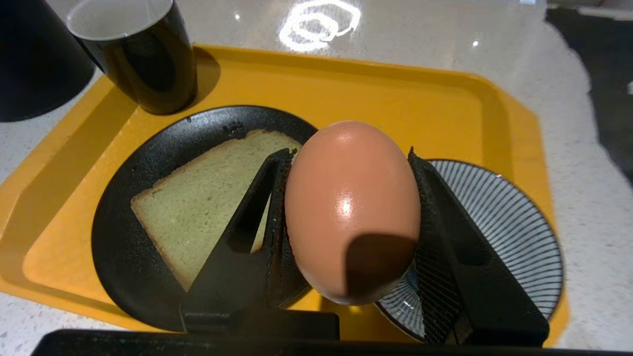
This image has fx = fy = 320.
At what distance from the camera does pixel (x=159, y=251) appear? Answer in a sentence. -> From the lens, pixel (x=159, y=251) is about 8.6in away.
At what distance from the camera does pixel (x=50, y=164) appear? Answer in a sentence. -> From the lens, pixel (x=50, y=164) is about 10.9in away.
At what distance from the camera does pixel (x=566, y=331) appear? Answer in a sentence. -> From the lens, pixel (x=566, y=331) is about 7.8in away.
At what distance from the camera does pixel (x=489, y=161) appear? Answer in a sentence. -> From the lens, pixel (x=489, y=161) is about 10.5in away.
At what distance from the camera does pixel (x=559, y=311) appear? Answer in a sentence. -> From the lens, pixel (x=559, y=311) is about 7.2in away.
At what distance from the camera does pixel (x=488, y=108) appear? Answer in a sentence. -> From the lens, pixel (x=488, y=108) is about 11.8in away.
